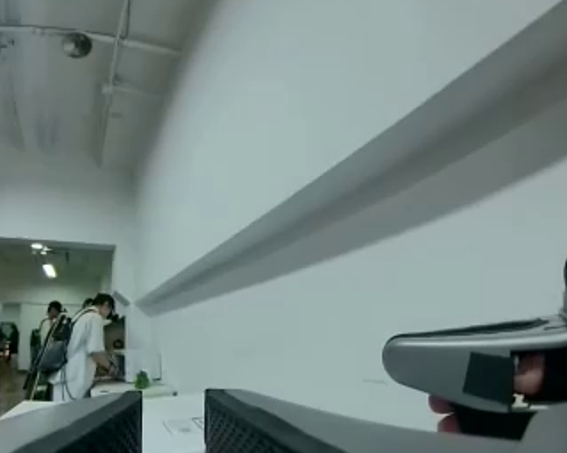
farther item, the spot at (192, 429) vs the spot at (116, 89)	The spot at (116, 89)
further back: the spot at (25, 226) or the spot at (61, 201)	The spot at (61, 201)
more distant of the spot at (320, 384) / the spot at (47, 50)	The spot at (47, 50)
